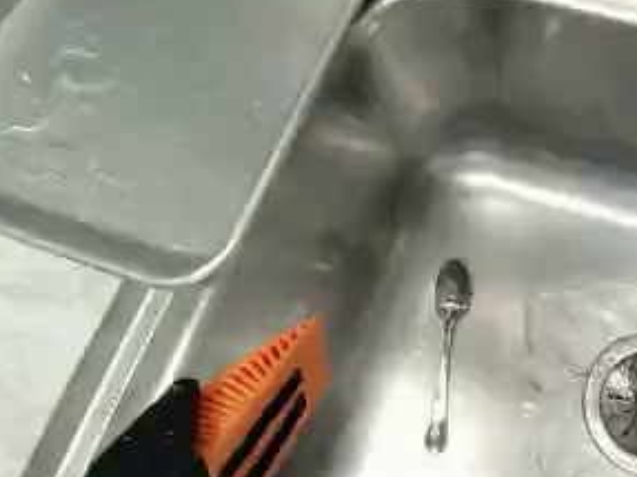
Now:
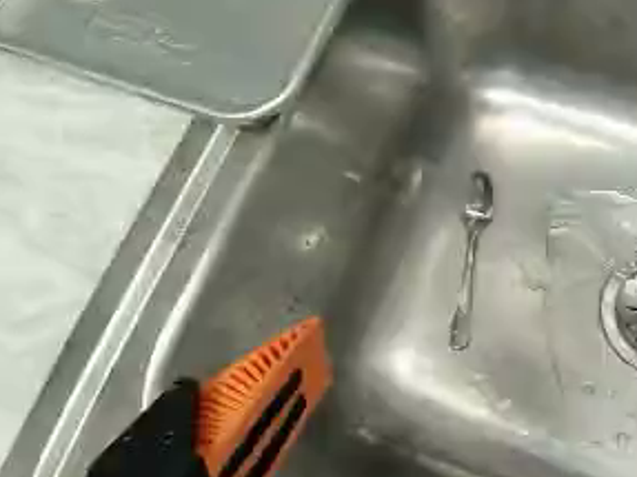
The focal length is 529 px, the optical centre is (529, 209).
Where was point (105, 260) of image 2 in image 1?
[37, 431]
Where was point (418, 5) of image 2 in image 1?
[380, 111]
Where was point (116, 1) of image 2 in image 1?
[49, 131]
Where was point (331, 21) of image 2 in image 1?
[283, 152]
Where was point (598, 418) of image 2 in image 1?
out of view
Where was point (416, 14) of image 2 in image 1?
[378, 120]
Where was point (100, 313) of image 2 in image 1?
out of view
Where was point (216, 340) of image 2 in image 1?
out of view
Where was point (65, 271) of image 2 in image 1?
out of view
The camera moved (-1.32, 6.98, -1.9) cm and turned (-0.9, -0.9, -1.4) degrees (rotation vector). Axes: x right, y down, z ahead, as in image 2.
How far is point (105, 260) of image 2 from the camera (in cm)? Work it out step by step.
In image 1: (37, 431)
Lens distortion: too large to triangulate
Depth by eye ≈ 27.2 cm
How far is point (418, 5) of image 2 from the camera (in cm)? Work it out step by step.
In image 1: (380, 111)
Lens distortion: small
Corrected for the turn = (380, 111) rotated by (0.9, 0.9, 1.4) degrees = (391, 99)
Parallax in y = 99 - 5 = 94 px
Pixels from centre = 99 - 209 = -110 px
Depth = (focal length * move down - pixels from centre * move ahead) / parallax = (529 * 6.98 - (-110) * (-1.9)) / 94 = (3692.42 - 209) / 94 = 3483.42 / 94 = 37.1 cm
